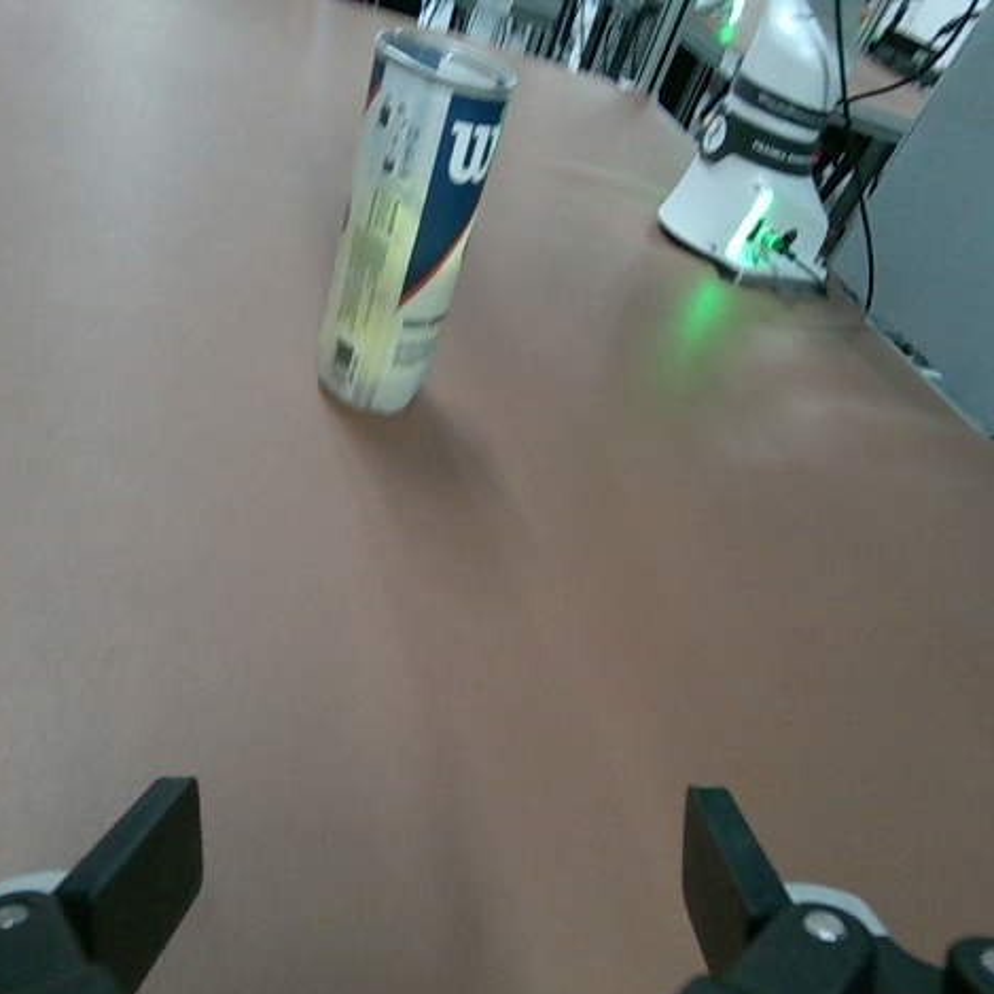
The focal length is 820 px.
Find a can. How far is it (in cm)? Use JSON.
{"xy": [437, 96], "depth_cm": 40.8}
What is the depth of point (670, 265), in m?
0.900
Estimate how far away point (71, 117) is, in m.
0.720
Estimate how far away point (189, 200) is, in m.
0.674
